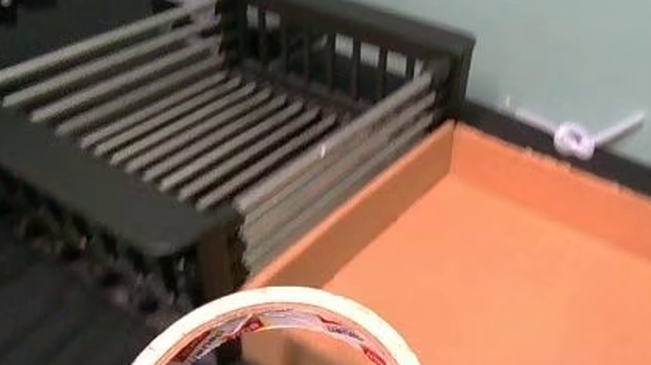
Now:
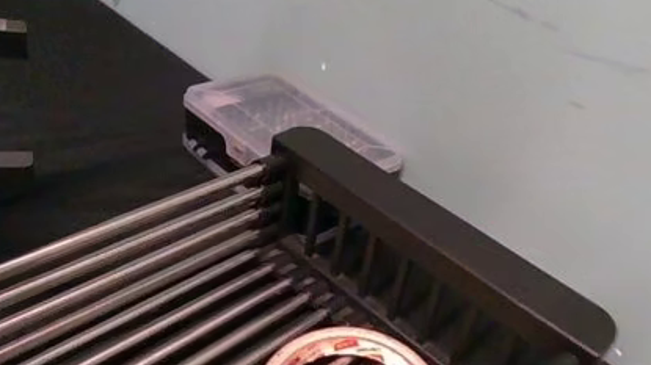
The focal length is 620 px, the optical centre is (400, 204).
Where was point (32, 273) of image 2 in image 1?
[65, 68]
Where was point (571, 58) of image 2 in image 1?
out of view
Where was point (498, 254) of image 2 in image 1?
[391, 15]
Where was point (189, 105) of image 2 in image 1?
out of view
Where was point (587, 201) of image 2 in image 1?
out of view
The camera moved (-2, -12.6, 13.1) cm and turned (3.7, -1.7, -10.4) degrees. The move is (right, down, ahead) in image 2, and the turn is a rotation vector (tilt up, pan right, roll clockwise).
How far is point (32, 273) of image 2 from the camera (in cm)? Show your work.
In image 1: (65, 68)
Lens distortion: small
Corrected for the turn = (65, 68) rotated by (-3.7, 1.7, 10.4) degrees = (118, 56)
Disparity in y = 56 − 273 = -217 px
Pixels from centre = 56 − 204 = -148 px
Depth = (focal length × move down − pixels from centre × move ahead) / disparity = (620 × (-12.6) − (-148) × 13.1) / (-217) = (-7812 − (-1938.8)) / (-217) = -5873.2 / (-217) = 27.1 cm
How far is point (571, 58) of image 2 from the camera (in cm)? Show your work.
In image 1: out of view, so can't triangulate
Depth ≈ 33.4 cm
